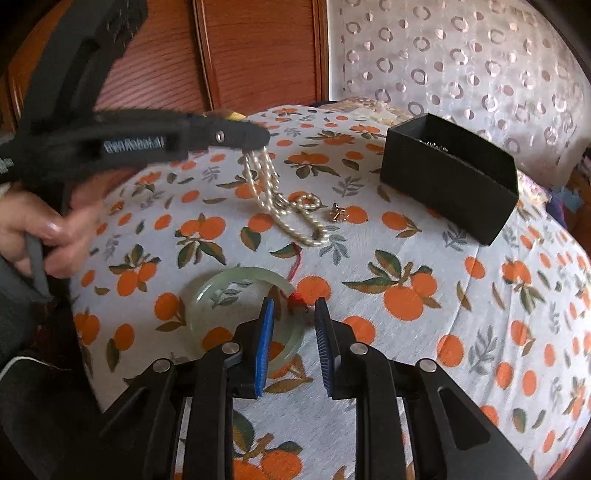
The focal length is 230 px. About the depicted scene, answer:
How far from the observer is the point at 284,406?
9.6 centimetres

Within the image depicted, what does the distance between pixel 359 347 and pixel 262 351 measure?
3.5cm

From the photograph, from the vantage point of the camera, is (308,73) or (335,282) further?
(308,73)

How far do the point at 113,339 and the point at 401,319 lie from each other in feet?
0.65

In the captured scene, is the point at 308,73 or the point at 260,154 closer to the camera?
the point at 260,154

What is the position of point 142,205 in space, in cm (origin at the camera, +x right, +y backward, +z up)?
(-17.4, -21.6, 5.1)

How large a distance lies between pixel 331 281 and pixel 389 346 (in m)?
0.06

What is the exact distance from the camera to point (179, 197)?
8.49 inches

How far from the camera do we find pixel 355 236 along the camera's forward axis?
0.16 meters

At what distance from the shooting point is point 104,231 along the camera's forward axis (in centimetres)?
19.5

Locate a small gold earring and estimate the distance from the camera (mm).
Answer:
(337, 214), 178 mm

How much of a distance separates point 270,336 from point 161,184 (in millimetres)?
241

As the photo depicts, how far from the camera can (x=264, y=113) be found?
1.225 ft

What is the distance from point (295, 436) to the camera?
0.278ft

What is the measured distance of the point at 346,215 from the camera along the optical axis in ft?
0.59

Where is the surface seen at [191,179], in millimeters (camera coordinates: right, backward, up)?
(-119, -236, 81)

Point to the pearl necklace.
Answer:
(275, 196)

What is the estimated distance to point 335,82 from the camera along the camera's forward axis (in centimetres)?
180.7

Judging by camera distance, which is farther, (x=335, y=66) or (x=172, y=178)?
(x=335, y=66)

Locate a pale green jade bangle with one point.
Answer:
(236, 284)
